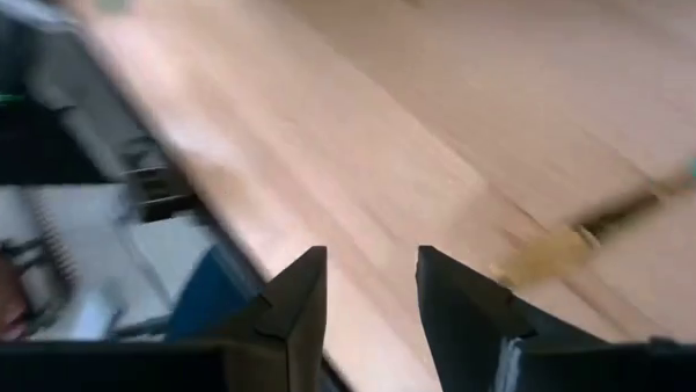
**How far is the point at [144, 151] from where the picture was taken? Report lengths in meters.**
0.389 meters

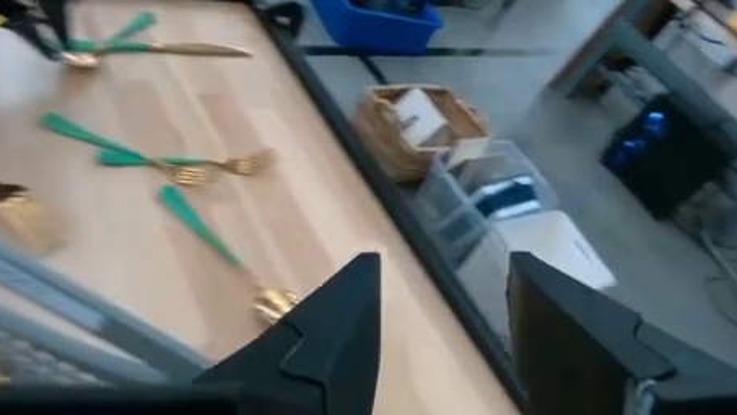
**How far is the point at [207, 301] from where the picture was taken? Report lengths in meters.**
0.468 meters

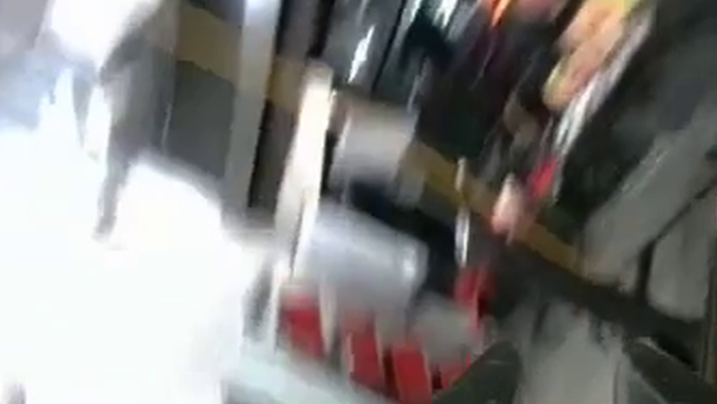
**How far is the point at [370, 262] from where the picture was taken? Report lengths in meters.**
3.648 meters

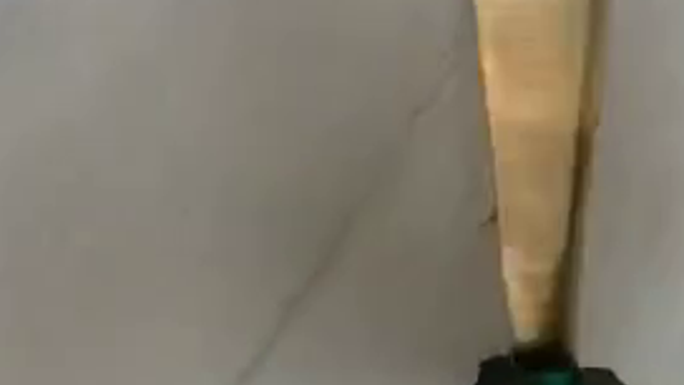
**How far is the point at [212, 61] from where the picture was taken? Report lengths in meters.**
0.100 meters

